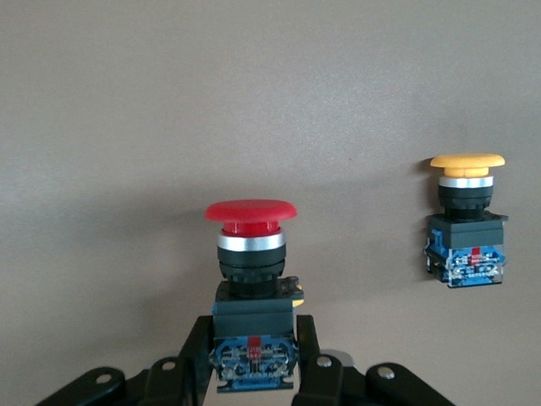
- Find the distance between the yellow-capped button and the camera. (in cm) Leave out the unit. Answer "null" if you can't see it.
= 20.0
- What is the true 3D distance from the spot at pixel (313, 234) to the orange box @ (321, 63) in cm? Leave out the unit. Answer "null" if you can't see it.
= null
- Find the distance between the spot at pixel (69, 84) and the camera. (in cm) Leave out the unit.
= 20.8
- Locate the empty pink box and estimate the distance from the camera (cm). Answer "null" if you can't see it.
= null
